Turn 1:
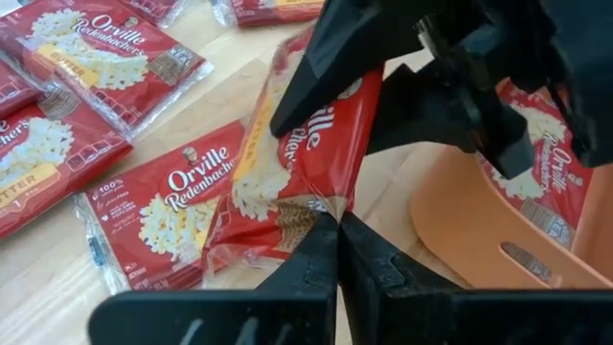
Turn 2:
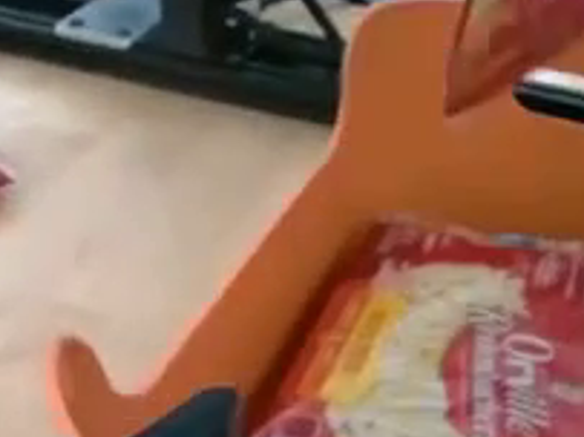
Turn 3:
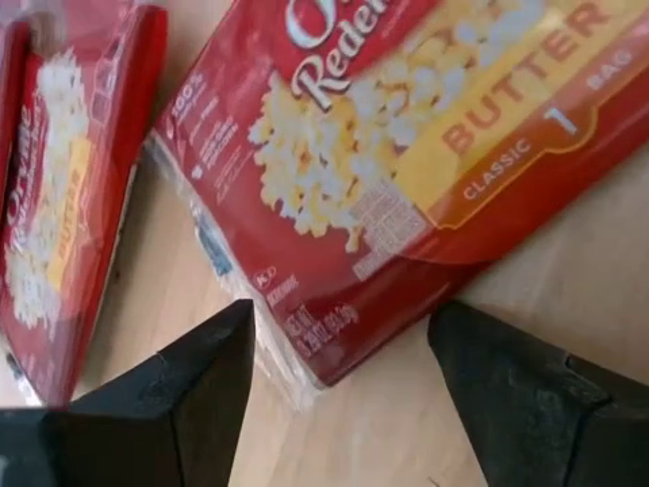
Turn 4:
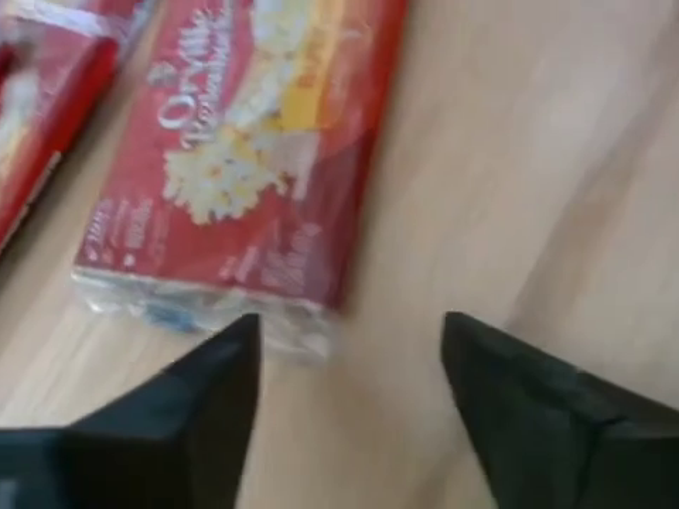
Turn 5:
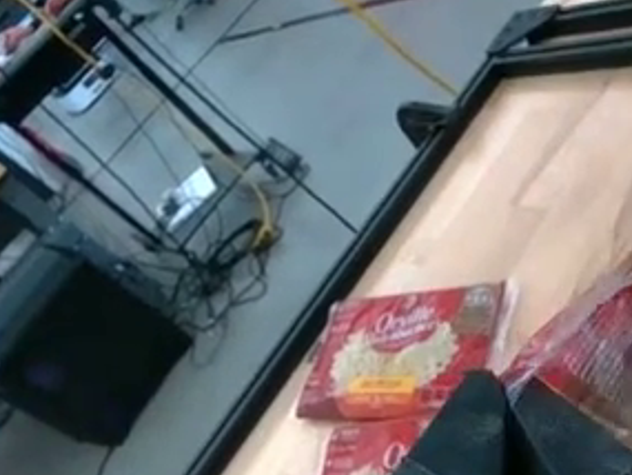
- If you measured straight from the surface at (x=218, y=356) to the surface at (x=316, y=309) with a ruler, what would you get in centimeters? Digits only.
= 196.9
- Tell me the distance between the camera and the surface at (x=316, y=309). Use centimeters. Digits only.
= 62.5
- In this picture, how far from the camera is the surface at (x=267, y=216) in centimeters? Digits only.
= 296.4
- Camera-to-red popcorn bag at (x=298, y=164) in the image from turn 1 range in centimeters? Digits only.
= 11.5
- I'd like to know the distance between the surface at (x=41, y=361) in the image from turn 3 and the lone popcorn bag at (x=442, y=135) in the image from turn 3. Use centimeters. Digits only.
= 17.0
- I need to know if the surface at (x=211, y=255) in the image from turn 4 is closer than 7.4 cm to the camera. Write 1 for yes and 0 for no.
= 0
